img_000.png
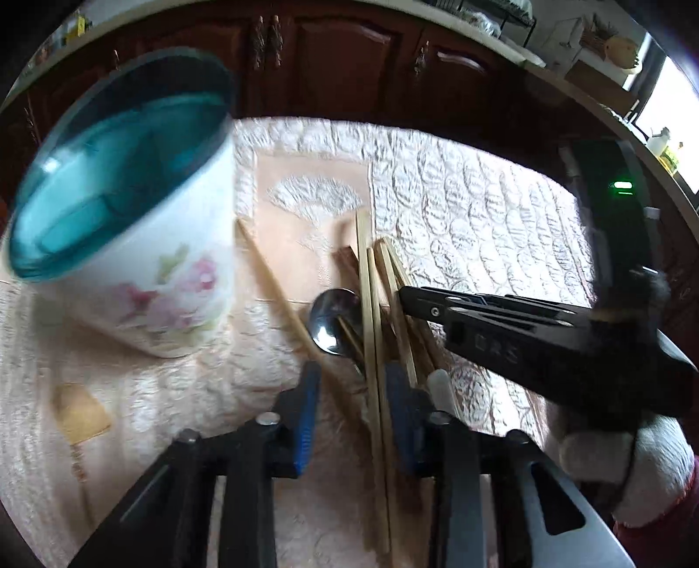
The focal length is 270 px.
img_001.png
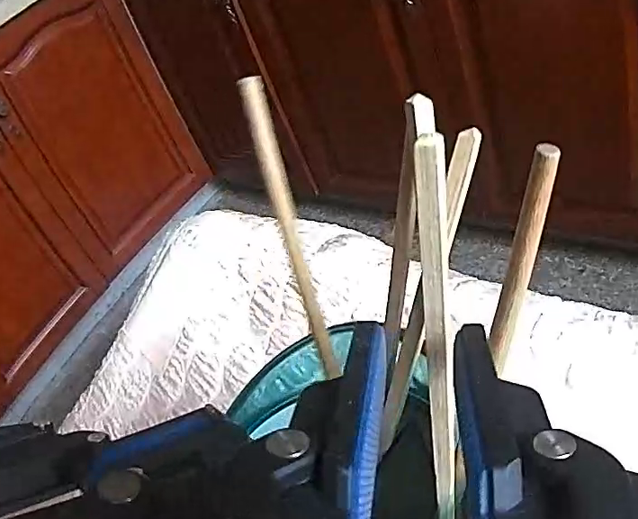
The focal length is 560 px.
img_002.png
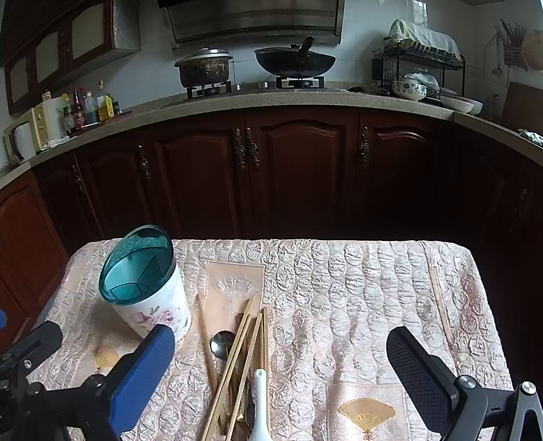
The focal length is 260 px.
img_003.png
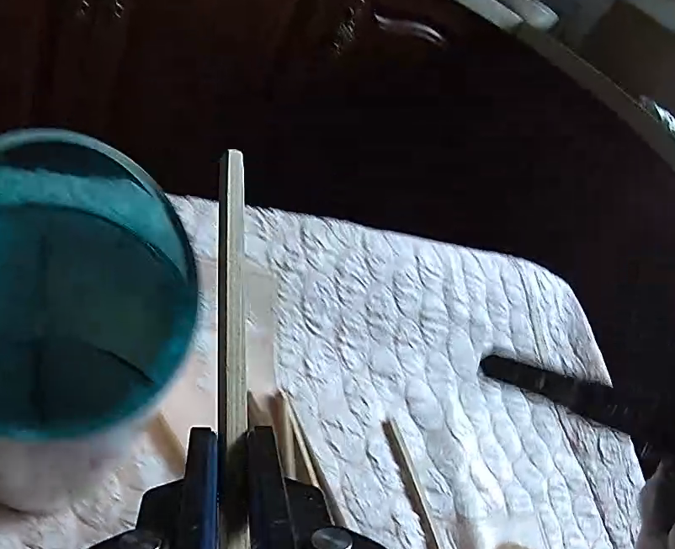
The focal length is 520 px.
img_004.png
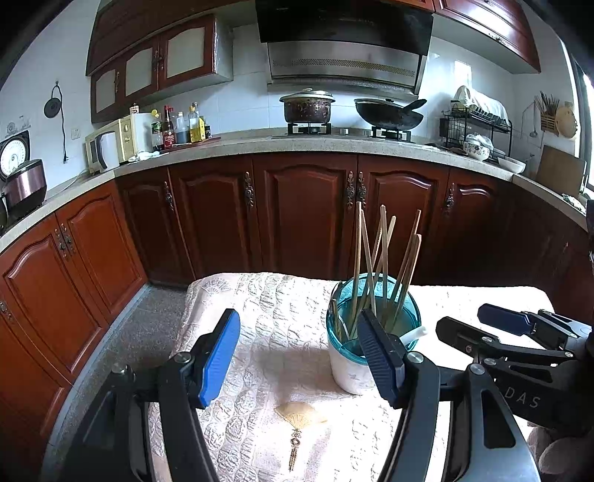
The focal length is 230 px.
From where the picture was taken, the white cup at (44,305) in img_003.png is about 0.20 metres away.
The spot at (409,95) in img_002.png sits 0.88 metres from the camera.
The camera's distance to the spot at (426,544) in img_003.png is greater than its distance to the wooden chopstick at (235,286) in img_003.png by 0.17 metres.
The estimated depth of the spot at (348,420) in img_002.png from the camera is 0.22 metres.
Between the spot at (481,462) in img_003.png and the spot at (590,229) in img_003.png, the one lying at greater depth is the spot at (590,229) in img_003.png.
